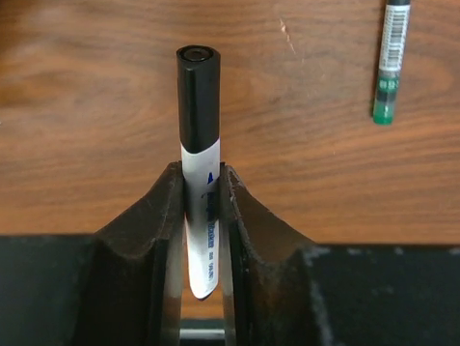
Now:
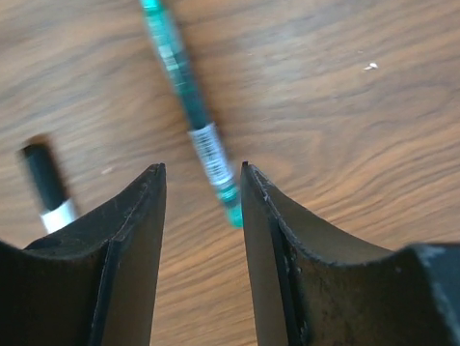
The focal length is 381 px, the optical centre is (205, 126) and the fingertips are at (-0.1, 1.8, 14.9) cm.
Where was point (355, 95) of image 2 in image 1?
out of view
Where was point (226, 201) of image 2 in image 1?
[387, 92]
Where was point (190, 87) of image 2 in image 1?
out of view
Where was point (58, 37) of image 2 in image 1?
out of view
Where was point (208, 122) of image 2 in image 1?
[408, 2]
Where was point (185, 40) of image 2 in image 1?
out of view
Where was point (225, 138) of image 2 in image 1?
[410, 29]
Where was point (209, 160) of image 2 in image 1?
[394, 41]
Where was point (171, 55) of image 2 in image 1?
out of view
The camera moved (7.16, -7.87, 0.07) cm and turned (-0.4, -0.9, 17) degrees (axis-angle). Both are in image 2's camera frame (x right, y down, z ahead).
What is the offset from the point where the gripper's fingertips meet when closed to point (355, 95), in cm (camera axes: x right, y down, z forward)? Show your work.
Match in image 1: out of view, so can't triangulate
Estimated depth ≈ 17.1 cm
Right of the camera = (x - centre x) × depth / focal length = (355 - 205) × 17.1 / 381 = 6.7 cm
Down from the camera = (y - centre y) × depth / focal length = (95 - 126) × 17.1 / 381 = -1.4 cm
From the fingertips = (right, down, depth) - fingertips = (6.7, -1.4, 17.1) - (-0.1, 1.8, 14.9) = (6.8, -3.2, 2.2) cm
Between the fingers? no
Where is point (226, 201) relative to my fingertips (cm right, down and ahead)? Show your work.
Match in image 1: (387, 92)
Lens distortion: small
Corrected for the turn = (387, 92) rotated by (0.4, 0.9, -17) degrees = (376, 36)
Disparity in y = 36 - 201 = -165 px
Pixels from centre = 36 - 126 = -90 px
Depth = (focal length × move down - pixels from centre × move ahead) / disparity = (381 × (-7.87) - (-90) × 0.07) / (-165) = (-2998.47 - (-6.3)) / (-165) = -2992.17 / (-165) = 18.1 cm
Right of the camera = (x - centre x) × depth / focal length = (226 - 205) × 18.1 / 381 = 1.0 cm
Down from the camera = (y - centre y) × depth / focal length = (201 - 126) × 18.1 / 381 = 3.6 cm
From the fingertips = (right, down, depth) - fingertips = (1.0, 3.6, 18.1) - (-0.1, 1.8, 14.9) = (1.1, 1.8, 3.2) cm
Between the fingers? no
